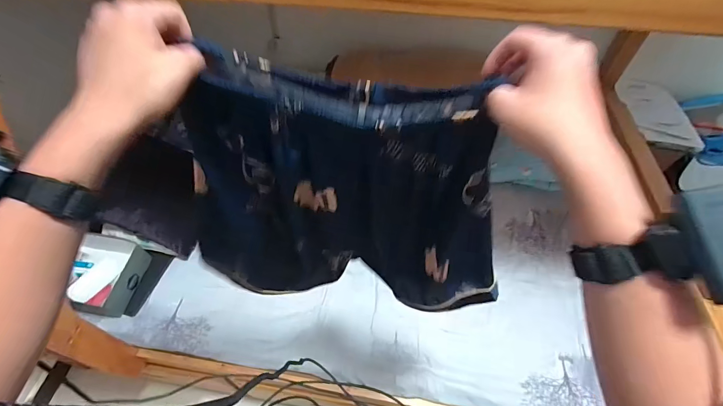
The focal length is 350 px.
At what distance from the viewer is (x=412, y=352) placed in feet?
3.626

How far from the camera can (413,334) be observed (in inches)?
44.33

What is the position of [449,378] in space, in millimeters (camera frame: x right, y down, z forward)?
(265, 530, 1065)

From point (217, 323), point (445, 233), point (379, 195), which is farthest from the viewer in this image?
point (217, 323)

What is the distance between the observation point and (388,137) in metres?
0.377

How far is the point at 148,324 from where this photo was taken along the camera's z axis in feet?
3.759

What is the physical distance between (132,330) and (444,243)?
1126 mm

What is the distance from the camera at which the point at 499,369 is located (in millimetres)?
1116

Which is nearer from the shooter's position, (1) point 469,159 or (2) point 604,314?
(2) point 604,314

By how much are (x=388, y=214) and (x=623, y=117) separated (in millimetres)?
1332

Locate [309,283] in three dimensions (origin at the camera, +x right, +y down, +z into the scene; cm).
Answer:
(-10.1, 15.5, 67.2)

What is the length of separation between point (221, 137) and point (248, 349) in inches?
38.02

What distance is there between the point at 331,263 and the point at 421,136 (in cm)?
34.4

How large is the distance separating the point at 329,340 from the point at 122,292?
716 millimetres

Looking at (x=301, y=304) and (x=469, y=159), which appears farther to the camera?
(x=301, y=304)

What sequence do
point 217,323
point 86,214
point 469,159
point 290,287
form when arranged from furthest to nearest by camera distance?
point 217,323 → point 290,287 → point 469,159 → point 86,214

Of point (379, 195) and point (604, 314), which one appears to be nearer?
point (604, 314)

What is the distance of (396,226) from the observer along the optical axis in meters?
0.519

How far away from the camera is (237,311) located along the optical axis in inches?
46.54

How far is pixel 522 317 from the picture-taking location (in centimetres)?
115.7

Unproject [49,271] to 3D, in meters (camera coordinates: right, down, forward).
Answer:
(-0.231, 0.050, 0.252)

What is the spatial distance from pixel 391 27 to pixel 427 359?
1438mm

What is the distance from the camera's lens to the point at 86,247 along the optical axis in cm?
120.0
